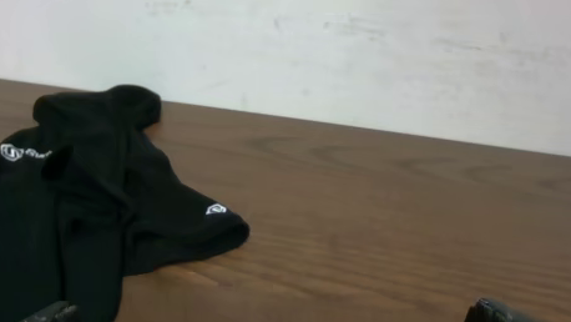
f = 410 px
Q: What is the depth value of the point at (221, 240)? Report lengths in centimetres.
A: 34.8 cm
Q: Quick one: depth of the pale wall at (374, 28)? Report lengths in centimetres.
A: 55.9 cm
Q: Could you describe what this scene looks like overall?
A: A crumpled piece of black fabric with small white logos lies on the left side of a brown wood-grain surface. Behind it is a whitish wall with some faint marks, and the rest of the surface is mostly bare. Dark tips, probably parts of the gripper, peek in at the bottom edge.
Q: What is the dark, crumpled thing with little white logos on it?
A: A piece of black fabric, perhaps clothing
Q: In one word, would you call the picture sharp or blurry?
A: Blurry
